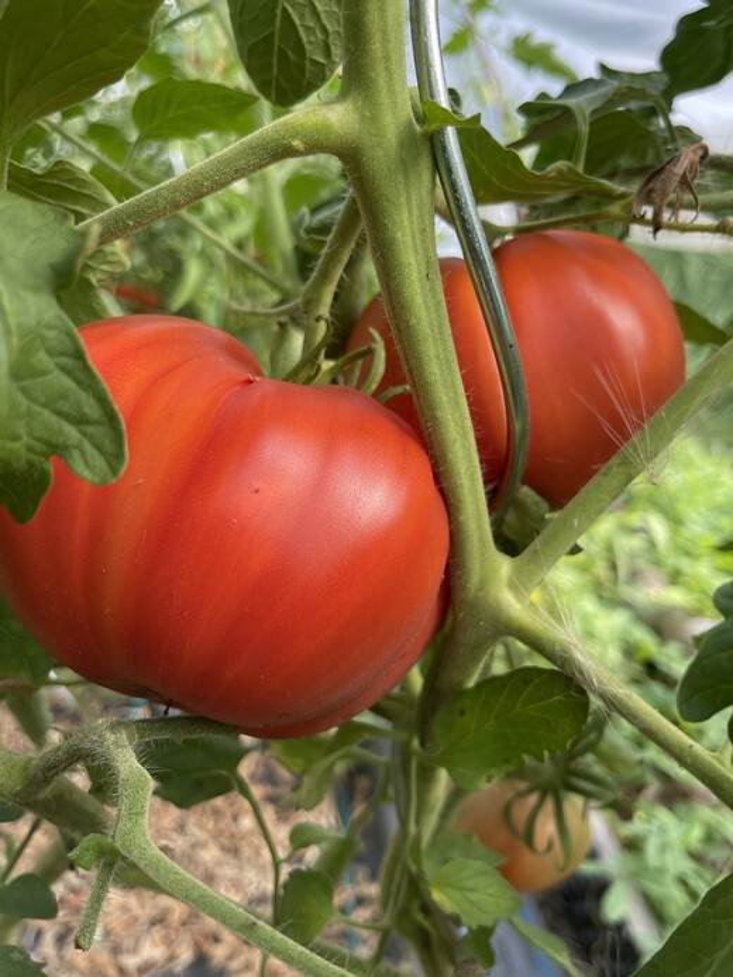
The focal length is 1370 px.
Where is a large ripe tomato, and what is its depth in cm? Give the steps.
Location: (561, 354)
Opposite edges: (406, 416), (671, 303)
Size in the image = sqrt((671 - 406)^2 + (416 - 303)^2) = 288 px
Physical size: about 8.4 cm
Distance = focal length * physical size / size in the image = 1370 * 8.4 / 288 = 40.0 cm
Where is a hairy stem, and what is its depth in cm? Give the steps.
Location: (223, 171)
Opposite edges: (82, 230), (339, 114)
Size in the image = sqrt((339 - 82)^2 + (230 - 114)^2) = 282 px
Physical size: about 6.7 cm
Distance = focal length * physical size / size in the image = 1370 * 6.7 / 282 = 32.5 cm
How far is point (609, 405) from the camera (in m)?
0.397
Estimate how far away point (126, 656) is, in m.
0.332
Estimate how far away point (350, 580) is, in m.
0.327
